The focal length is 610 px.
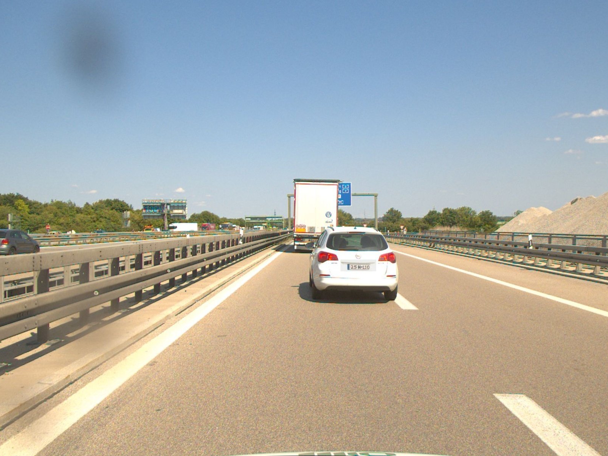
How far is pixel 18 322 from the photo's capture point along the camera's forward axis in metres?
5.90

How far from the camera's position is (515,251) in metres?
26.5

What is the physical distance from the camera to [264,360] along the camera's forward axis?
6.98 metres

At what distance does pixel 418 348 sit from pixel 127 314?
4723mm

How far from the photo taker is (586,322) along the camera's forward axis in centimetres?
999

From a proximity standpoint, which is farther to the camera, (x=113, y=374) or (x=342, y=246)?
(x=342, y=246)

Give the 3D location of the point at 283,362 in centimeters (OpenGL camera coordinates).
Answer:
(-23, -143, -687)

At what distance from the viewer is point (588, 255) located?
761 inches

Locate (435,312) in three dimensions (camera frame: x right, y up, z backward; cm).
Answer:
(235, -145, -1093)

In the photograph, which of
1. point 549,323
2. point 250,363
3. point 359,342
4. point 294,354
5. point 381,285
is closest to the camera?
point 250,363

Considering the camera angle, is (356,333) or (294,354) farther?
(356,333)

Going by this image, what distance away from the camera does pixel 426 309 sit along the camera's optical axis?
11469 millimetres

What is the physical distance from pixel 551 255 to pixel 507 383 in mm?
17829

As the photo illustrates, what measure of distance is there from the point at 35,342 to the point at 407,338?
4.78 meters

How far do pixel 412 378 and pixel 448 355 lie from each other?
116 centimetres

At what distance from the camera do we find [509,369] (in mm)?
6658

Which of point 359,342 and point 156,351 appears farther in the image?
point 359,342

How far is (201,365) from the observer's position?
6.71 meters

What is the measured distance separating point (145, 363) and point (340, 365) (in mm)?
2138

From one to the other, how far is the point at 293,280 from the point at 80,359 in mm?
10898

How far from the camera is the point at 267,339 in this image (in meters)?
8.21

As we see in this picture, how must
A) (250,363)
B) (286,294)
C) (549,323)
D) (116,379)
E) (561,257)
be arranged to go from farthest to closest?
(561,257)
(286,294)
(549,323)
(250,363)
(116,379)

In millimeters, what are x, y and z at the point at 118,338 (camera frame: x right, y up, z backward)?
(-2346, -1332, -7820)
